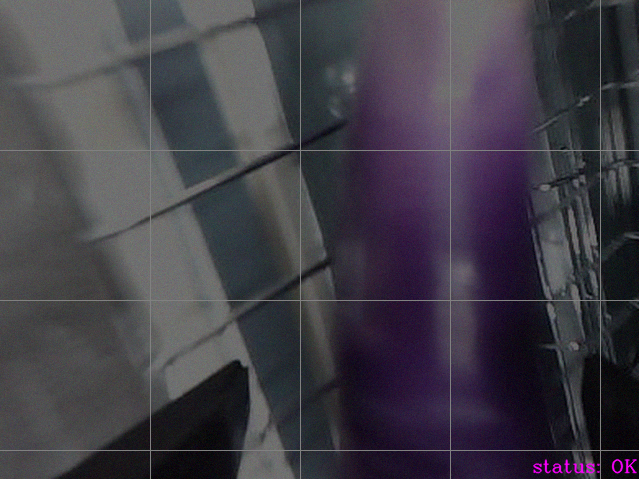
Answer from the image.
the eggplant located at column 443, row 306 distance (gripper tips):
27 millimetres
